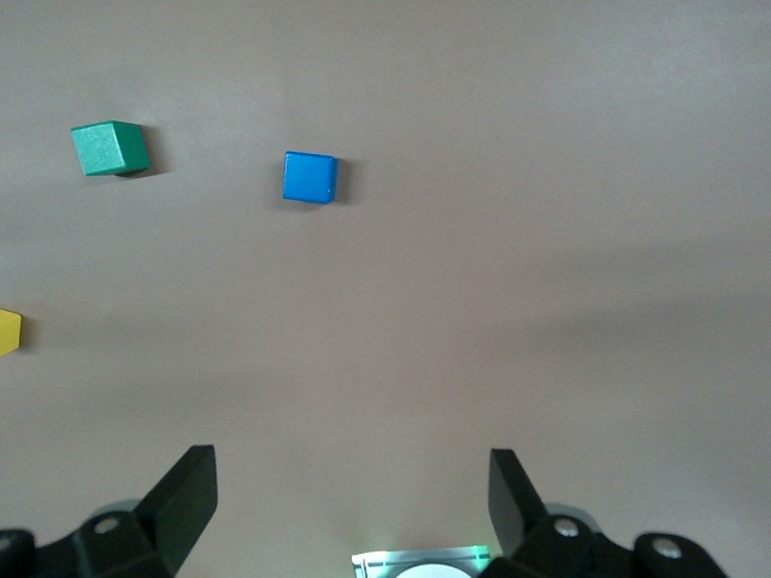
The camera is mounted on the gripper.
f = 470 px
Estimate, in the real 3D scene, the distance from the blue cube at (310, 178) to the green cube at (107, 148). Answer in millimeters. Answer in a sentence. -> They're about 215 millimetres apart.
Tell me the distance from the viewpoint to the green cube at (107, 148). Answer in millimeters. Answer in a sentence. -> It's roughly 485 millimetres from the lens.
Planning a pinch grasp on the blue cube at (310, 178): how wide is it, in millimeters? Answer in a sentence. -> It's about 55 millimetres across.
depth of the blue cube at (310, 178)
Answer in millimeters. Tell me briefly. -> Estimated at 488 millimetres.
